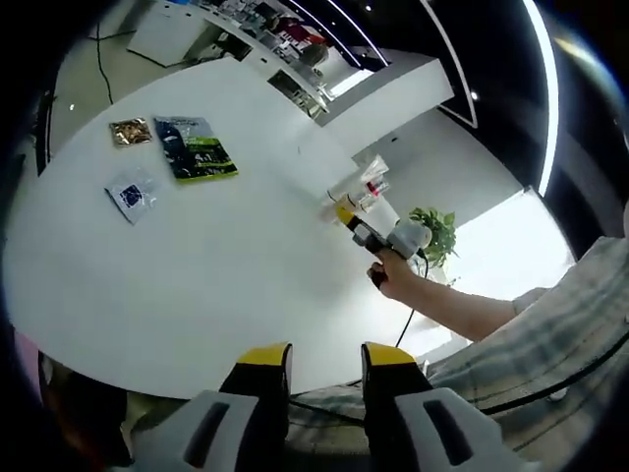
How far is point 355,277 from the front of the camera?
1.532ft

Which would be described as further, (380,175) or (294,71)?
(294,71)

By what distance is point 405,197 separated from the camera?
281.0 centimetres

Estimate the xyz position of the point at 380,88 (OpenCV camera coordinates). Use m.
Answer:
(0.741, -2.077, 2.013)

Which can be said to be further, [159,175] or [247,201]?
[247,201]

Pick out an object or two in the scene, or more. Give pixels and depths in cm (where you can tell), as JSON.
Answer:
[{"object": "blue-and-white sachet", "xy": [131, 194]}, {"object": "green packet", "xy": [197, 147], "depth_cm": 24.4}, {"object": "bottle group", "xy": [358, 188], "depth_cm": 47.7}, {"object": "plaid sleeve", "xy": [550, 334]}, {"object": "potted plant", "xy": [434, 220], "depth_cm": 106.5}, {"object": "small brown packet", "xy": [128, 131]}]

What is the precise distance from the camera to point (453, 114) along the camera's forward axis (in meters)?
2.445

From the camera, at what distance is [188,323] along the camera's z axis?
15.2cm

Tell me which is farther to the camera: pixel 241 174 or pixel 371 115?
pixel 371 115

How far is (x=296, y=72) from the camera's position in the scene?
2.204m

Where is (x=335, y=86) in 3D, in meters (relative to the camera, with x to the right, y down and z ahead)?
(0.326, -4.369, 4.312)

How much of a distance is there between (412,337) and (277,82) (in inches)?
129.90

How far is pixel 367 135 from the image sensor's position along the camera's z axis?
103.68 inches

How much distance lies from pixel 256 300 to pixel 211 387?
117mm

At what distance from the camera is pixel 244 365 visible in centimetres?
7.9

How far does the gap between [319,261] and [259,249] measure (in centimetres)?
13.6

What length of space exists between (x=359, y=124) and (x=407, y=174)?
1.061 m

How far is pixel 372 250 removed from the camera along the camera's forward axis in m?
0.404
